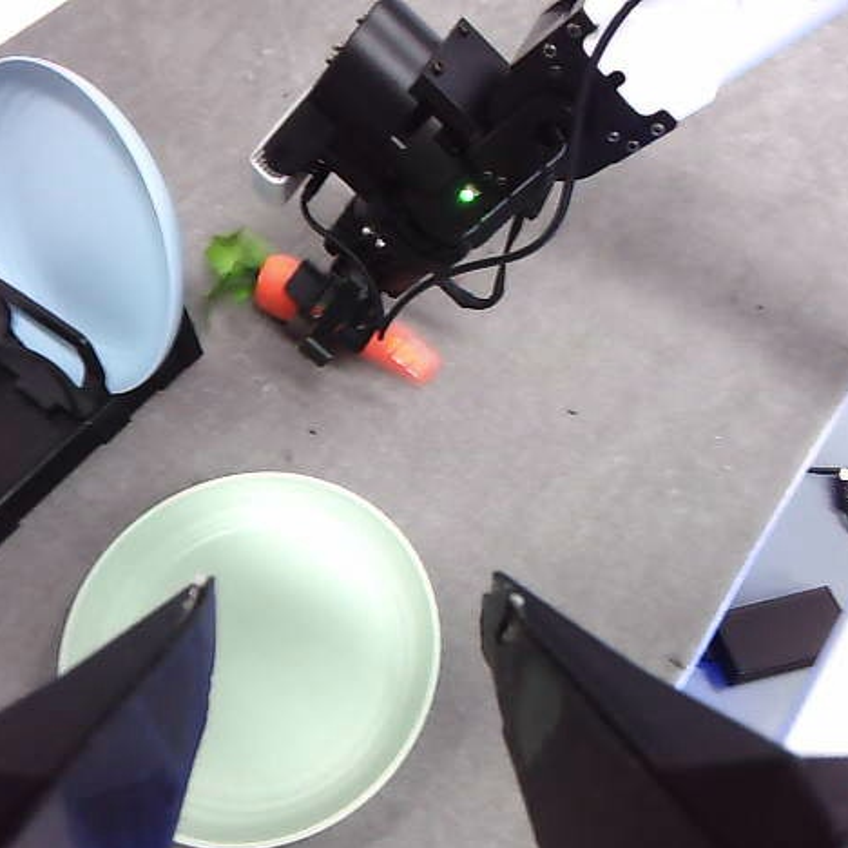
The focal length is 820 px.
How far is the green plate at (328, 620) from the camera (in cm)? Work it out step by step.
Physical span ≈ 19.7 cm
Edge pixels: (161, 502), (366, 799)
Span in pixels = √((366 − 161)² + (799 − 502)²) = 361 px
Distance = focal length × physical span ÷ span in pixels = 820 × 19.7 ÷ 361 = 44.7 cm
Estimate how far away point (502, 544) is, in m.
0.48
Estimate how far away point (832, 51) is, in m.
0.69
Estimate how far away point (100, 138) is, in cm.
46.5
